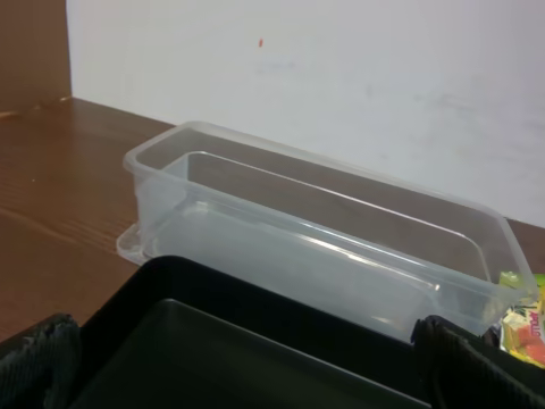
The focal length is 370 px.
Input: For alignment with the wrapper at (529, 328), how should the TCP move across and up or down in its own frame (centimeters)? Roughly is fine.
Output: 26 right, 18 down
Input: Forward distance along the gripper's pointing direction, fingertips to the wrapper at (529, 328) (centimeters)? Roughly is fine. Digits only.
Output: 18
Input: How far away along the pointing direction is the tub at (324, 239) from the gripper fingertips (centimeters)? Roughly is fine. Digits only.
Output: 15
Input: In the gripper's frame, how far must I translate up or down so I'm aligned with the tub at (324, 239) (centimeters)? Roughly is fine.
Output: 6 down
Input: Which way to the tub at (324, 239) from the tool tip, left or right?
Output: right
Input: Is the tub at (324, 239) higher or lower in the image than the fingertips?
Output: higher
